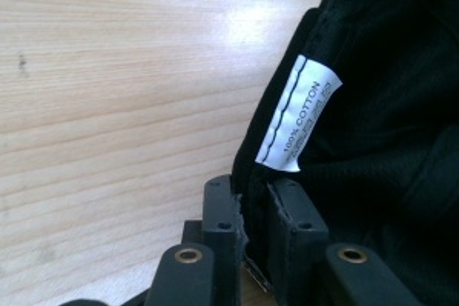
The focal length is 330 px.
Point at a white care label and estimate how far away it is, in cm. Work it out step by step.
Position in the image: (298, 114)
Edge pixels: (275, 167), (321, 65)
Size in the image = sqrt((321 - 275)**2 + (167 - 65)**2) = 112 px
Real size ~ 2.9 cm
Distance = focal length * real size / size in the image = 330 * 2.9 / 112 = 8.5 cm
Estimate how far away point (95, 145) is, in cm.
14.8
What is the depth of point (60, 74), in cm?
16.5
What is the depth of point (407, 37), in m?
0.093
